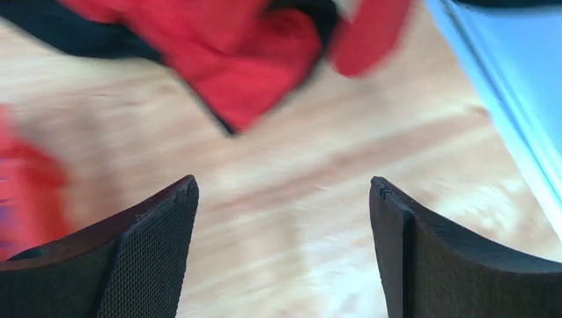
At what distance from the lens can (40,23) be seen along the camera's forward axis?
323mm

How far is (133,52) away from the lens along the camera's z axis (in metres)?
0.304

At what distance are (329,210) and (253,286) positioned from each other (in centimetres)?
8.1

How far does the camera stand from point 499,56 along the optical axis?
39.2 centimetres

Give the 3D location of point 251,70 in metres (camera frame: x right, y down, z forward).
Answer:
(-0.024, -0.073, 0.310)

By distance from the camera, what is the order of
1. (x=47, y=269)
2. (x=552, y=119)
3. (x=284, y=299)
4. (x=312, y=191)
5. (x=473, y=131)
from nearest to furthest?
(x=47, y=269), (x=284, y=299), (x=312, y=191), (x=473, y=131), (x=552, y=119)

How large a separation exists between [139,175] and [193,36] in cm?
11.6

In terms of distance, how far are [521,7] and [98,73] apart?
308 millimetres

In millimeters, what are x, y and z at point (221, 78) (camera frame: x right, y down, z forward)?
(-49, -66, 312)

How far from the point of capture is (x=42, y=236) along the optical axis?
0.220m

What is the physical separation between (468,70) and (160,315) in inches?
13.45

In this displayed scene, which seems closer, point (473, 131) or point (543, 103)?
point (473, 131)

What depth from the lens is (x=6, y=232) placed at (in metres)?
0.282

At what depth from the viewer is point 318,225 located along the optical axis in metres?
0.300

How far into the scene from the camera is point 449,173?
31.8cm

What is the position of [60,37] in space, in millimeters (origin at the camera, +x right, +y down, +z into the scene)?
(-185, -102, 320)

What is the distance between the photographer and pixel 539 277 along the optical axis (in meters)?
0.045

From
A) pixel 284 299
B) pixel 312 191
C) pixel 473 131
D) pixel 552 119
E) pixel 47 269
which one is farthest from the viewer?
pixel 552 119

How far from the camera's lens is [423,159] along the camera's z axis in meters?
0.319

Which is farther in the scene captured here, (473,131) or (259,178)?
(473,131)

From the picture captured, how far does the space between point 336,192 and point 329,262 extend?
54 millimetres

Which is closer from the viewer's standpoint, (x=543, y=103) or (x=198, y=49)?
(x=198, y=49)

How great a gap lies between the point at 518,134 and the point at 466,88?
7.4cm
